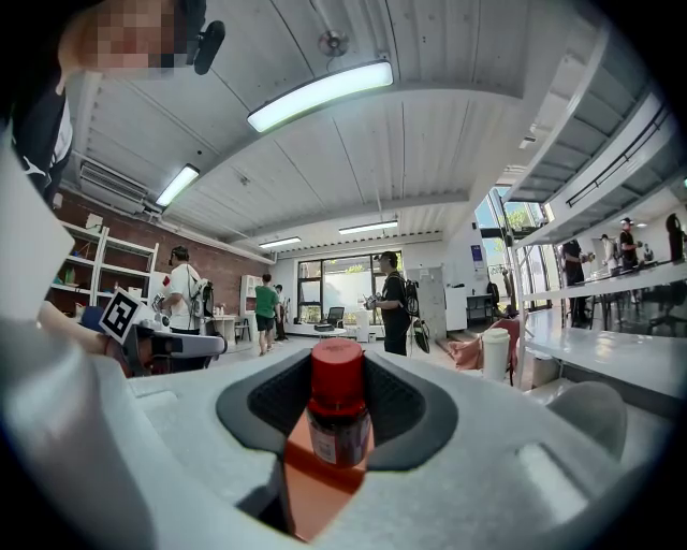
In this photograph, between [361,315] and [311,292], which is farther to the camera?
[311,292]

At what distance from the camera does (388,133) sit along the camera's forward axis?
1.479m

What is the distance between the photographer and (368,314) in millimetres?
3992

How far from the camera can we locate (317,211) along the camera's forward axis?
3.095 metres

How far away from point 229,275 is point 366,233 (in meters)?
3.950

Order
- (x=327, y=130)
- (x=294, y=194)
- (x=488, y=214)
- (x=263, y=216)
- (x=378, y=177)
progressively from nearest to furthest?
(x=327, y=130)
(x=378, y=177)
(x=294, y=194)
(x=263, y=216)
(x=488, y=214)

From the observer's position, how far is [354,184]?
2.371 metres

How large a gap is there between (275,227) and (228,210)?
1058 millimetres

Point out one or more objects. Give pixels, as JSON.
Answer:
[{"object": "small bottle", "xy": [338, 414]}]

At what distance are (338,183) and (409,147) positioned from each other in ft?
3.735

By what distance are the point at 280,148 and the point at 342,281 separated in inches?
137.27

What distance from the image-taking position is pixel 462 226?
118.30 inches

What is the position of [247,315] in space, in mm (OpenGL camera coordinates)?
(-2608, -1208, -4081)

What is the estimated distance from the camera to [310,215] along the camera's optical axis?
317.9 centimetres

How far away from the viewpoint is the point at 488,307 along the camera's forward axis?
3.255 metres

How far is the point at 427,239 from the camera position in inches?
161.32

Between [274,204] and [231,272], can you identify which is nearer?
[274,204]

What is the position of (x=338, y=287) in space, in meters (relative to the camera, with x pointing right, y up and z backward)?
(-0.072, -0.434, -4.530)
